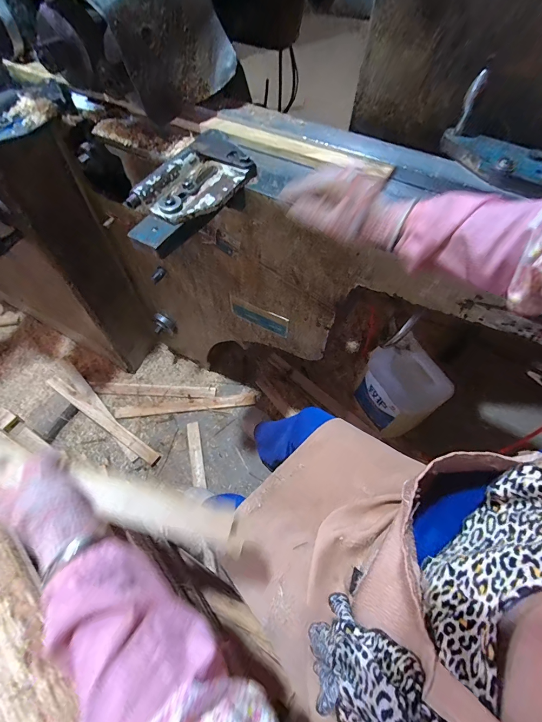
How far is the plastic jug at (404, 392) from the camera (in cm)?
105.5
